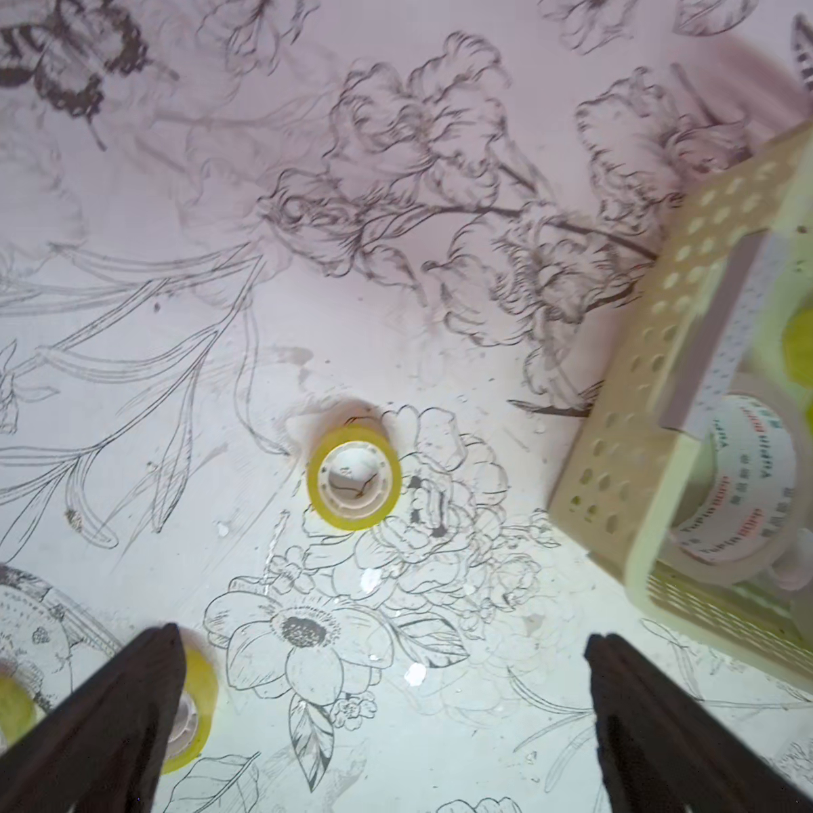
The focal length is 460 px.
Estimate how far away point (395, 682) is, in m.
0.250
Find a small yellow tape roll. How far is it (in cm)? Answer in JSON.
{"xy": [354, 469], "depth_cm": 23.9}
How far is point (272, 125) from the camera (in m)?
0.222
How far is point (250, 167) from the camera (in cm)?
22.1
